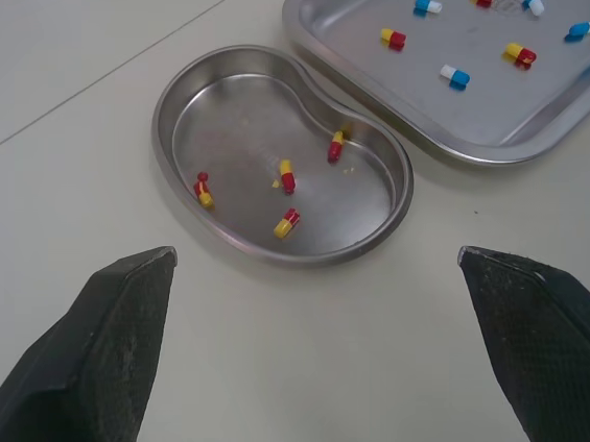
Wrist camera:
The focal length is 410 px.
Looking through the camera, the point at <555, 177> is about 0.25 metres away.
Between the point at <555, 177> and the point at <288, 248>, the distance is 0.17 metres.
Measured from the camera, the farther of the point at <120, 151> and the point at <400, 181> is the point at <120, 151>.
Along the camera's viewing axis, the point at <286, 4> is 0.30 metres out.
From the viewpoint of this photo, the point at <135, 150> is 0.28 metres away.
Relative to the camera, the point at <288, 248> sits at a depth of 0.24 metres.
